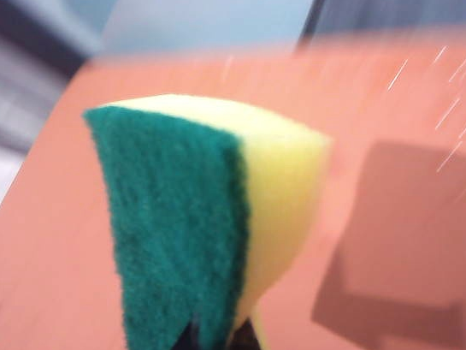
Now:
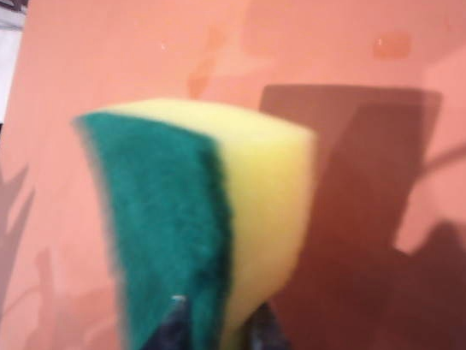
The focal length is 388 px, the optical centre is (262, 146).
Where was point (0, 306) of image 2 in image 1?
out of view
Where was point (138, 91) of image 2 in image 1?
[110, 262]
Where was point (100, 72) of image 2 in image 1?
[79, 241]
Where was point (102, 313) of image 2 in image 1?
out of view
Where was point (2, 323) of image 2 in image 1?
out of view
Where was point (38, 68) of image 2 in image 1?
[19, 223]
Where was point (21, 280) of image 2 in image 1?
out of view
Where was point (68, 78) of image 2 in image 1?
[49, 239]
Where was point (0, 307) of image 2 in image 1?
out of view
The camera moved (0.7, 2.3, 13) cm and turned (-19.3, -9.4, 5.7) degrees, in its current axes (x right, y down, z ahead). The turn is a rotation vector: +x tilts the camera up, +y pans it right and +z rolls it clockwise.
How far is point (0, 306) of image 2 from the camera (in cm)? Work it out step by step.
Match in image 1: out of view, so can't triangulate
Depth ~ 32.4 cm
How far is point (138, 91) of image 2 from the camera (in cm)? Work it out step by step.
Match in image 1: (110, 262)
Lens distortion: small
With the camera's turn undone = (110, 262) rotated by (19.3, 9.4, -5.7) degrees = (190, 136)
Disparity in x = 190 - 138 = 52 px
Pixels from centre = 190 - 262 = -72 px
Depth = (focal length * move right - pixels from centre * move ahead) / disparity = (388 * 0.7 - (-72) * 13) / 52 = (271.6 - (-936)) / 52 = 1207.6 / 52 = 23.2 cm
